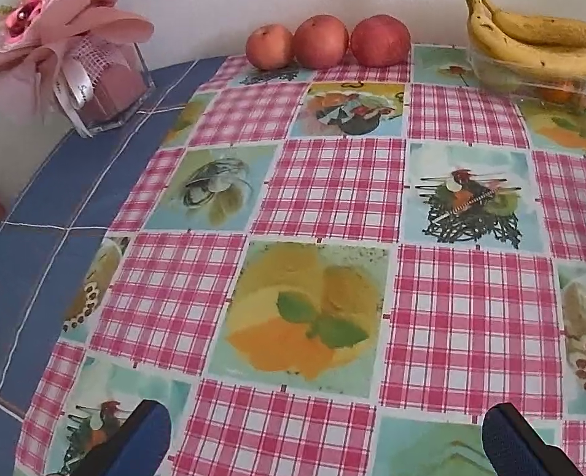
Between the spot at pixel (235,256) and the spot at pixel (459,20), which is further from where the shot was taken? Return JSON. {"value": "spot at pixel (459,20)"}
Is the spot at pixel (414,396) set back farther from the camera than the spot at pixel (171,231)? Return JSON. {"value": false}
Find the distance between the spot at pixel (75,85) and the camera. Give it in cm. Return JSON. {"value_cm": 39.8}
